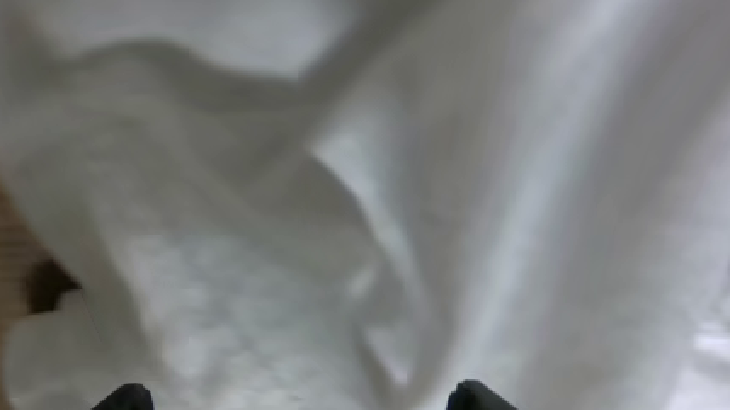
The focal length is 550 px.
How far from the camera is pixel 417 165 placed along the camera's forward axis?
0.120 m

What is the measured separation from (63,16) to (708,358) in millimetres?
190

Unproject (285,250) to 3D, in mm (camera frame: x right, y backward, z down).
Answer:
(-18, -121, 10)

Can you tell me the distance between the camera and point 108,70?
9.9 cm

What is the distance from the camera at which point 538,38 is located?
0.115 metres

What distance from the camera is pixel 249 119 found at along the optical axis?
4.36 inches

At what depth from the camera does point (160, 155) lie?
10.8 centimetres

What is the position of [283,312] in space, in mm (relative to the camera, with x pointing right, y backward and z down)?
(-19, -124, 24)

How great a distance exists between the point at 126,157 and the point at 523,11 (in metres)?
0.083

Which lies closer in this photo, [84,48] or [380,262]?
[84,48]

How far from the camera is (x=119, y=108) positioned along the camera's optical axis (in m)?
0.102

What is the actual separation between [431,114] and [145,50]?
0.058m

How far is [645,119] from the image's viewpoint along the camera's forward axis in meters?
0.132

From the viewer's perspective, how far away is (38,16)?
0.093 meters

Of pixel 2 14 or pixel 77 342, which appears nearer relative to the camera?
pixel 2 14

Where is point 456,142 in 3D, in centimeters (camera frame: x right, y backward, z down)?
(1.9, -12.0, -1.3)

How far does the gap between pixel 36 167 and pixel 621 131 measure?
126 mm

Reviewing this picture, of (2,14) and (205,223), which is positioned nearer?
(2,14)

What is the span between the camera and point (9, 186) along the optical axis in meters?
0.103

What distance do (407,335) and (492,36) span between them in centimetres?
7.0

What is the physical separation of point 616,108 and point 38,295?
0.460 feet
